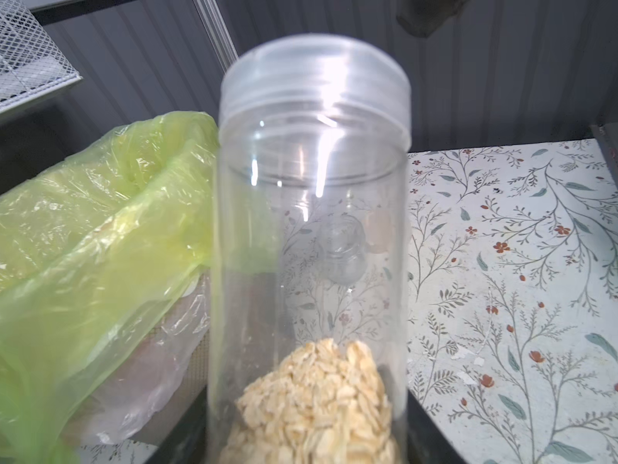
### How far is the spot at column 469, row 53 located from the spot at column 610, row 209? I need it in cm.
32.0 cm

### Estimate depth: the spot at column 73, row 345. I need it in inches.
5.0 in

